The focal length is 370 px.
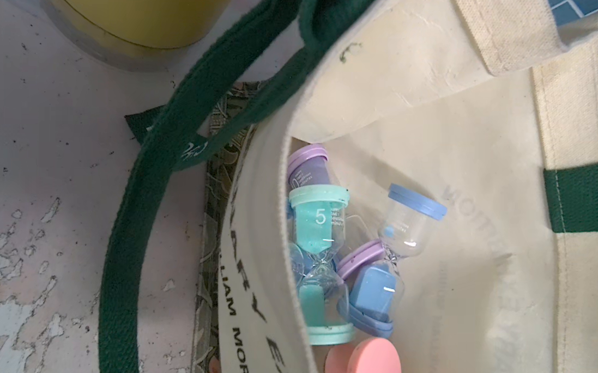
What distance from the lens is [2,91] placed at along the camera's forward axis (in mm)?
236

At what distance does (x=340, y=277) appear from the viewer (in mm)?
266

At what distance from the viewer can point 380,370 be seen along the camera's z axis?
0.238 meters

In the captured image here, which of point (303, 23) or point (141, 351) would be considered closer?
point (303, 23)

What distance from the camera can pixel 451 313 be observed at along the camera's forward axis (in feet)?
0.864

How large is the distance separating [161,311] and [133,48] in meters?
0.170

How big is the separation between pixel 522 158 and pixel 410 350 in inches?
6.09

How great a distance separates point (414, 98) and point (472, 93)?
0.114 feet

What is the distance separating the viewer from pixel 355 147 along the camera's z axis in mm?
288

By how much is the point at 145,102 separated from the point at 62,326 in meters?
0.148

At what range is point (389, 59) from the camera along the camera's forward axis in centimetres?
18.7

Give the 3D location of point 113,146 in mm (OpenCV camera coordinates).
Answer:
(-125, -25, 263)

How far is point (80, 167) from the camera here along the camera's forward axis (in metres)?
0.250

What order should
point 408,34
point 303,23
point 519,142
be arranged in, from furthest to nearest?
1. point 519,142
2. point 408,34
3. point 303,23

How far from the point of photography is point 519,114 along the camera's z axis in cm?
20.0

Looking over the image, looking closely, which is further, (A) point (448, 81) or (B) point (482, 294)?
(B) point (482, 294)

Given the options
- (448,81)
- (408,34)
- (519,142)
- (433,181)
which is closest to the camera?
(408,34)

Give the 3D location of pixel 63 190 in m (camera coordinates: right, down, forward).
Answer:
(-0.146, 0.003, 0.243)

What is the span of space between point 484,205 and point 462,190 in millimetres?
18

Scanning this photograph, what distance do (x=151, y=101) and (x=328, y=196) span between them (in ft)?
0.478

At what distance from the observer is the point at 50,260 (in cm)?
23.4

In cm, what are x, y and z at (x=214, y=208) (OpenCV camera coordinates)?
(-6.4, 1.7, 28.9)

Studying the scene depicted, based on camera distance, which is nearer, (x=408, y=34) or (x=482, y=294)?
(x=408, y=34)
